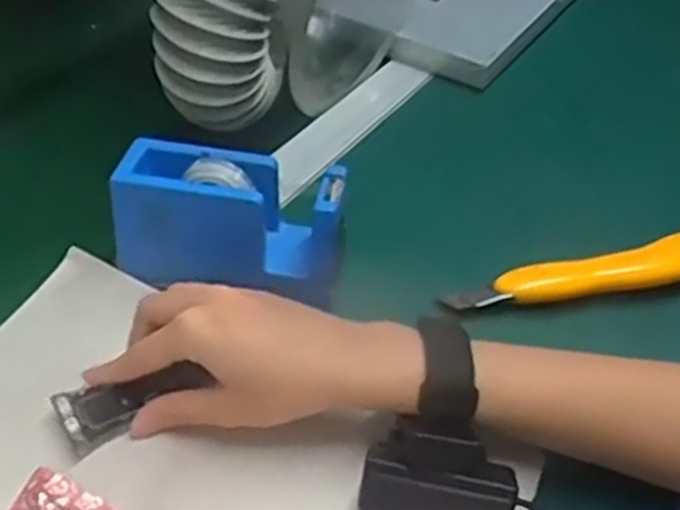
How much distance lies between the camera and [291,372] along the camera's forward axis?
40.0 centimetres

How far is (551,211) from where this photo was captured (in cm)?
177.7

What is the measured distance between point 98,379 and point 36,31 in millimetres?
451

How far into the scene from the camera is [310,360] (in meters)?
0.399

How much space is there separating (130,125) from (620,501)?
0.545 m

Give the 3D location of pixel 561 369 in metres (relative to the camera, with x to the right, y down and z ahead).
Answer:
(0.106, 0.055, 0.399)

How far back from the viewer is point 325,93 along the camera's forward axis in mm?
670

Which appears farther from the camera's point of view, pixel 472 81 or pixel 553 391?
pixel 472 81

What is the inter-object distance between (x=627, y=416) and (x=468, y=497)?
0.084 m

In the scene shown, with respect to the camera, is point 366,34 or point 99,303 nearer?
point 99,303

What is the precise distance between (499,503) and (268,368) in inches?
4.82

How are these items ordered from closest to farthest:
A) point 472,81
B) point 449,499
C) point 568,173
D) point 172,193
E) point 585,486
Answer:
1. point 449,499
2. point 585,486
3. point 172,193
4. point 472,81
5. point 568,173

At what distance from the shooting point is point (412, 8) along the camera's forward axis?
732mm

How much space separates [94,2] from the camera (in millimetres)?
760

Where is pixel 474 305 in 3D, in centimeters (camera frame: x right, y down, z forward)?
(8.2, 3.1, 51.5)

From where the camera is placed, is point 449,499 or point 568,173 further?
point 568,173

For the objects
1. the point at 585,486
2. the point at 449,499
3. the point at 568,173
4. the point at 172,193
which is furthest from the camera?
the point at 568,173

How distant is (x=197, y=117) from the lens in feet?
1.817

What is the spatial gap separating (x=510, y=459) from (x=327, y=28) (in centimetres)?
40.3

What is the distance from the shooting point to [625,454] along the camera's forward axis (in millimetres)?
395

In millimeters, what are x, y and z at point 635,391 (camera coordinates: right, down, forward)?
(140, 65, 396)

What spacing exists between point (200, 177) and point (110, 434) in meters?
0.146

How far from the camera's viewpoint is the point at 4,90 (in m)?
0.789
